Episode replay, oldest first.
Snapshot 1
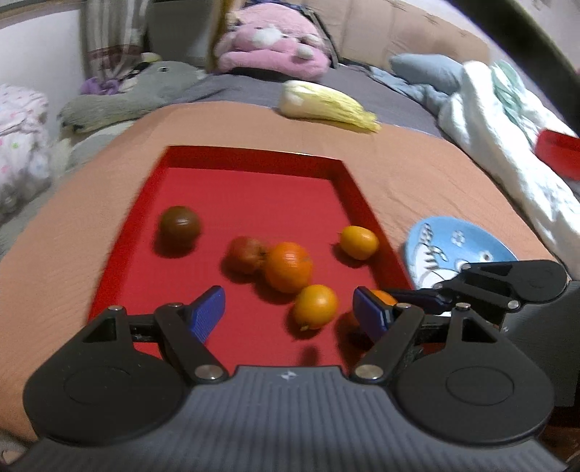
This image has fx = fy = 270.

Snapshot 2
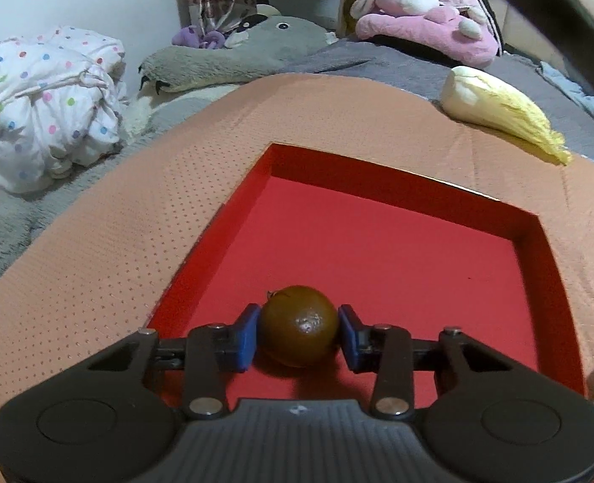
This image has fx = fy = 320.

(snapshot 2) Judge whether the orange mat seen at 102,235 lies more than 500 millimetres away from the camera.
no
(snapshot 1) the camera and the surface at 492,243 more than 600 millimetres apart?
no
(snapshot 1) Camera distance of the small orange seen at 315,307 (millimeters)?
approximately 185 millimetres
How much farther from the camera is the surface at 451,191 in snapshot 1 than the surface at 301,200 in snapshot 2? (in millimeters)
171 millimetres
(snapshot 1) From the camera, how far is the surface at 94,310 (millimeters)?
approximately 138 millimetres
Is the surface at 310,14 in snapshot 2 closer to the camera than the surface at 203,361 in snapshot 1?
no
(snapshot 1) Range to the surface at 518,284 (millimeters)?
approximately 124 millimetres
